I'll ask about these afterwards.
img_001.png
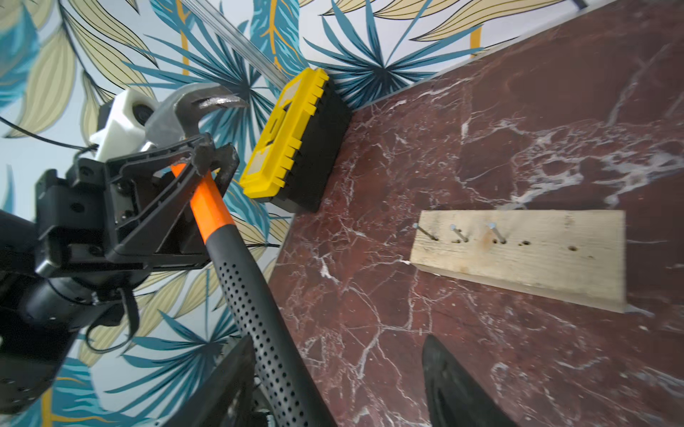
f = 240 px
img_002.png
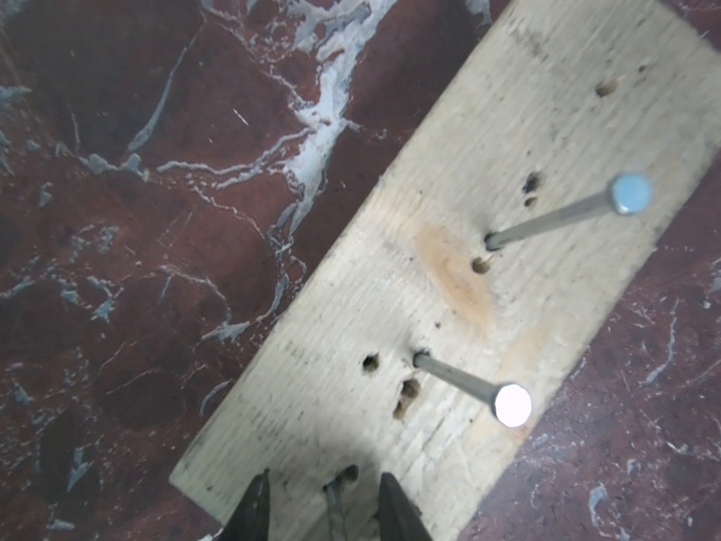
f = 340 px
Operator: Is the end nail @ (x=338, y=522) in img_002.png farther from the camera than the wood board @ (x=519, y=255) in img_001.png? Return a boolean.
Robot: false
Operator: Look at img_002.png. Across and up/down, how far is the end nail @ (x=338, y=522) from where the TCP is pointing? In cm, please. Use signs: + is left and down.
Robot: -0.4, 0.0
